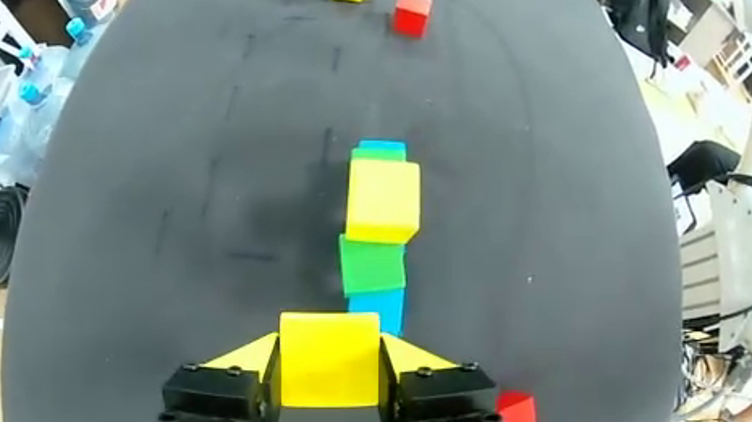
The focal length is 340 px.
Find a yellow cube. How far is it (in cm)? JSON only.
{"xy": [384, 202], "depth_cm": 14.3}
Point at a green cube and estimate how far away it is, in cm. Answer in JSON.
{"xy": [372, 265], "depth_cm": 16.5}
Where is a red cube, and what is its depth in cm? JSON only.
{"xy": [413, 12], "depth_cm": 26.4}
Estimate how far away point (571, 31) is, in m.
0.302
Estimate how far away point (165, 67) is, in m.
0.288
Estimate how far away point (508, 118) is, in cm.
25.8
